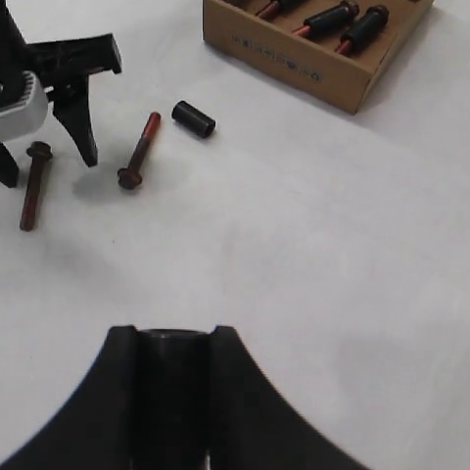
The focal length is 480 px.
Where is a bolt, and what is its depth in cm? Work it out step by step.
Position in the image: (40, 152)
Edge pixels: (33, 229), (40, 142)
Size in the image = sqrt((40 - 33)^2 + (229 - 142)^2) = 87 px
True size: about 6.9 cm
Depth = focal length * true size / size in the image = 480 * 6.9 / 87 = 38.1 cm
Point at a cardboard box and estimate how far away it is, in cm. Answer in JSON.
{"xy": [301, 63], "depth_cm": 36.5}
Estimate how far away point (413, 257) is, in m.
0.32
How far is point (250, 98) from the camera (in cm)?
38.3
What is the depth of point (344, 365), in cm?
29.7
